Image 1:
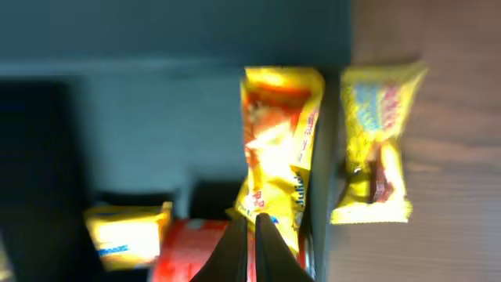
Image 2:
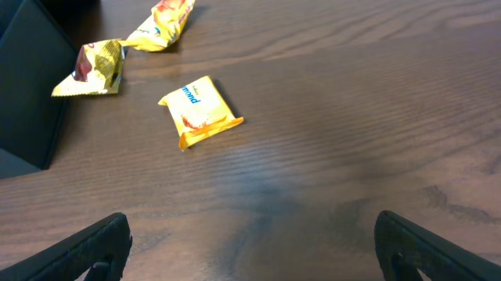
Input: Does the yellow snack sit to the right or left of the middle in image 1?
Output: Left.
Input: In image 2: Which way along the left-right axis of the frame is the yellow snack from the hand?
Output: Left.
